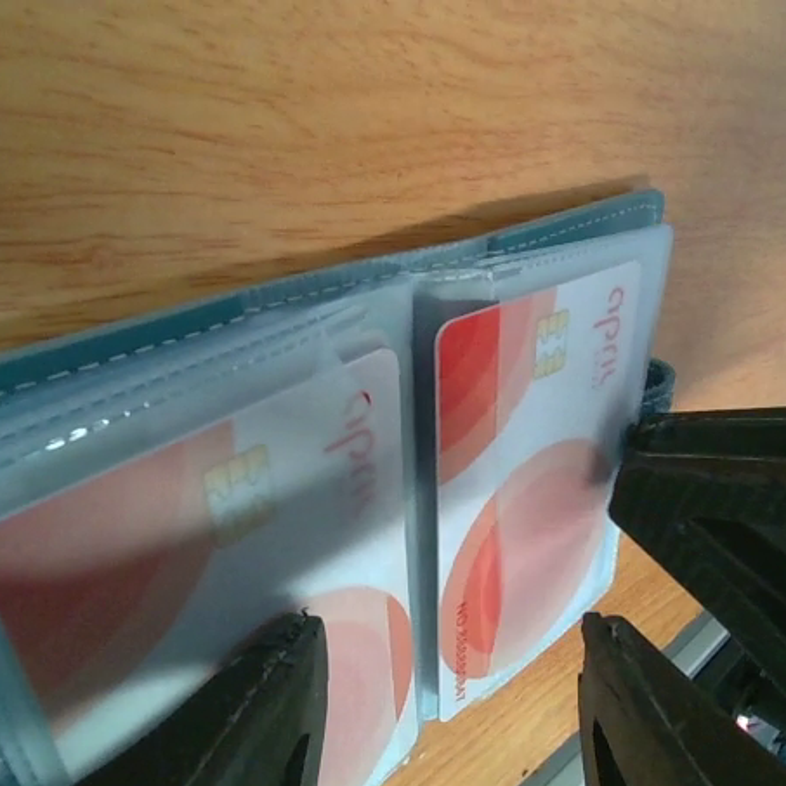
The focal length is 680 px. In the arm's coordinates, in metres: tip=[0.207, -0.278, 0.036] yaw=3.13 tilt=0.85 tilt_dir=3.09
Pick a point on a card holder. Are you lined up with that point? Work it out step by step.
Card holder: at (238, 424)
Going straight down, the gripper lands at: (370, 594)
Offset right in the image ≈ -0.016 m
Offset up in the image ≈ 0.037 m
Image right, in the arm's axes = (cos(yaw), sin(yaw)) = (cos(3.13), sin(3.13)) = (-1.000, 0.012)
Image up, in the arm's axes = (-sin(yaw), cos(yaw)) = (-0.012, -1.000)
Move = offset right × image right + offset up × image up = -0.016 × (-1.000, 0.012) + 0.037 × (-0.012, -1.000) = (0.016, -0.037) m
Goal = tip + move = (0.207, -0.278) + (0.016, -0.037) = (0.223, -0.315) m
Length of the move = √(0.016² + (-0.037)²) = 0.040 m
Lined up (within 0.02 m)? 0.040 ≥ 0.02, so no
